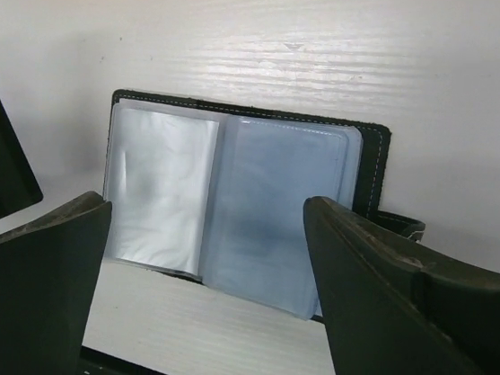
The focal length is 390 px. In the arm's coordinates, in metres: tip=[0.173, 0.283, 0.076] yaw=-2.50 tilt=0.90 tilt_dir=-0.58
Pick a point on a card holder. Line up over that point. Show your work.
Card holder: at (218, 167)
Going straight down, the gripper lands at: (250, 188)
Offset right in the image ≈ -0.018 m
Offset up in the image ≈ 0.010 m
Image right, in the arm's axes = (cos(yaw), sin(yaw)) = (cos(-2.50), sin(-2.50)) = (-0.801, -0.598)
Image up, in the arm's axes = (-sin(yaw), cos(yaw)) = (0.598, -0.801)
Move = offset right * image right + offset up * image up = -0.018 * (-0.801, -0.598) + 0.010 * (0.598, -0.801) = (0.020, 0.003) m
New position = tip + move = (0.173, 0.283) + (0.020, 0.003) = (0.193, 0.286) m
Length of the move = sqrt(0.020^2 + 0.003^2) = 0.02022 m
Lined up before the move (within 0.02 m)? 0.02022 >= 0.02, so no
